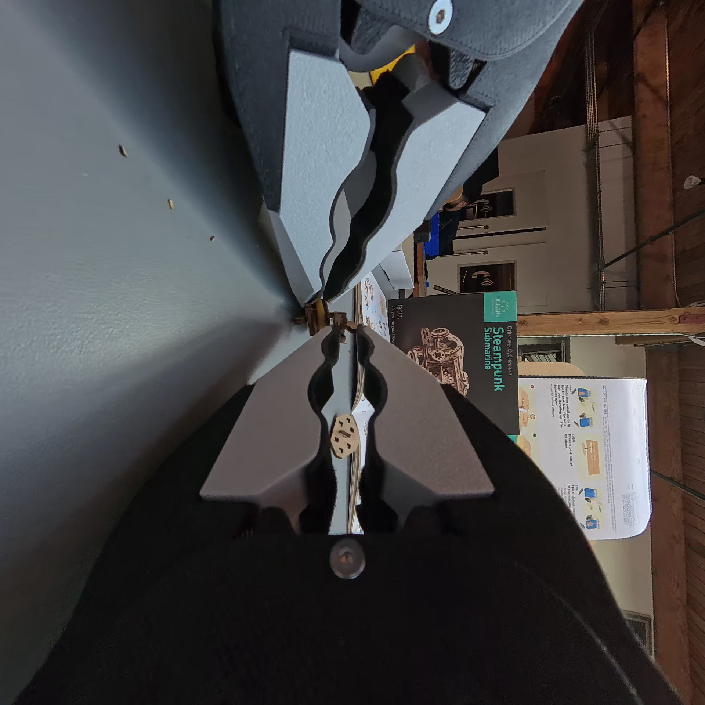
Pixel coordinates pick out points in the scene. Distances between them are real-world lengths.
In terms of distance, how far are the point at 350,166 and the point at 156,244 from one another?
6.2 cm

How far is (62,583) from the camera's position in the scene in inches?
2.32

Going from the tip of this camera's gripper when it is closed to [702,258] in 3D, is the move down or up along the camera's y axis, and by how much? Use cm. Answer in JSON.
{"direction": "up", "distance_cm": 95.9}

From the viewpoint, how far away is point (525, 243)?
4.462 meters

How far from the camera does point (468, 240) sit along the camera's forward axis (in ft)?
15.385

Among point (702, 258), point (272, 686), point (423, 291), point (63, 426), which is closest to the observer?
point (272, 686)

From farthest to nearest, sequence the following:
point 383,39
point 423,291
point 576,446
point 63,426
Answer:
1. point 423,291
2. point 576,446
3. point 383,39
4. point 63,426

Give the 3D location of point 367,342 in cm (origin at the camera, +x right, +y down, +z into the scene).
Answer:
(0.6, -0.4, 11.9)

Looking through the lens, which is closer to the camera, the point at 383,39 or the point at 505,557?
the point at 505,557

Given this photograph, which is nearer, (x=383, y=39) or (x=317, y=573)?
(x=317, y=573)

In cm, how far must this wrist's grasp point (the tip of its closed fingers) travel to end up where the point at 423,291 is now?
199.2

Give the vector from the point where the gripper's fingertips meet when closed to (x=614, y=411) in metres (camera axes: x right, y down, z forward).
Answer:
(0.491, 0.122, 0.399)

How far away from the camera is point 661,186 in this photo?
346.1cm

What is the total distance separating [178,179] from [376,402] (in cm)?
9.3

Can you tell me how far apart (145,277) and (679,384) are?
4969 millimetres

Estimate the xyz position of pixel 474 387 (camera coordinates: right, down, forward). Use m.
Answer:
(0.166, 0.048, 0.401)

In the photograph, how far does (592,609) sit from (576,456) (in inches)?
24.75

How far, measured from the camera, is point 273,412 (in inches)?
3.34

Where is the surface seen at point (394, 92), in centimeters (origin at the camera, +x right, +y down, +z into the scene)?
(1.4, -8.9, 10.1)

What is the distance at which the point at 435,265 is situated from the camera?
484.5 cm

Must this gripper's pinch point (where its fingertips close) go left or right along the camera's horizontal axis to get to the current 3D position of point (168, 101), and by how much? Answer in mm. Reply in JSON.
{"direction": "left", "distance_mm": 51}

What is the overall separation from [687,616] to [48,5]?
5.749 metres

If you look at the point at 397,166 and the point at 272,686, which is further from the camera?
the point at 397,166

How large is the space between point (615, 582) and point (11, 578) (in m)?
5.394

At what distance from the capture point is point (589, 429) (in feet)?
1.779

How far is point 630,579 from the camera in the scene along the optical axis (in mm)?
3464

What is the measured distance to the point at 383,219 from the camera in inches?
4.60
